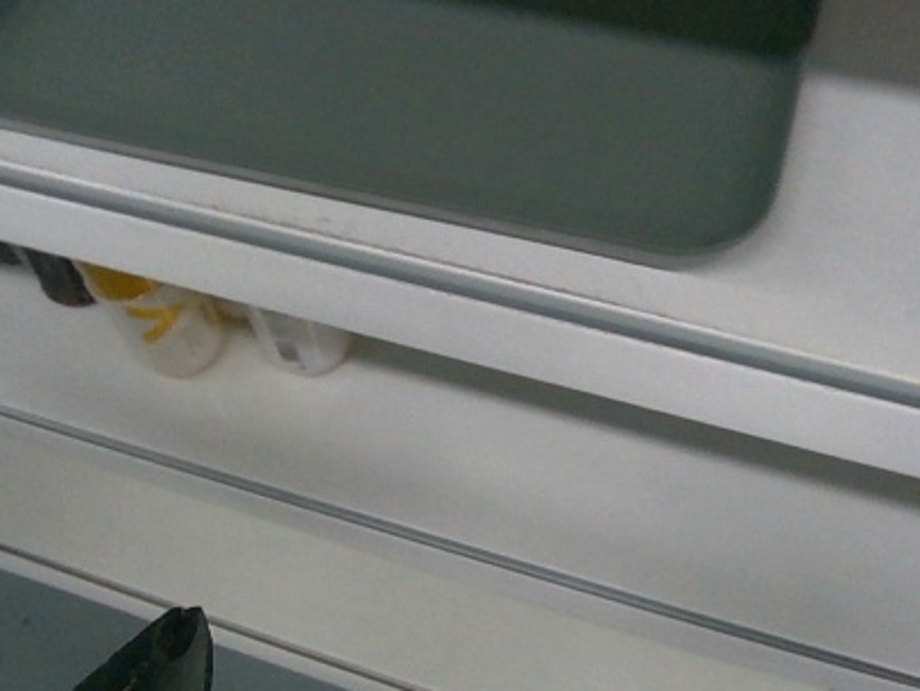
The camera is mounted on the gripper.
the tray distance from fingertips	33cm
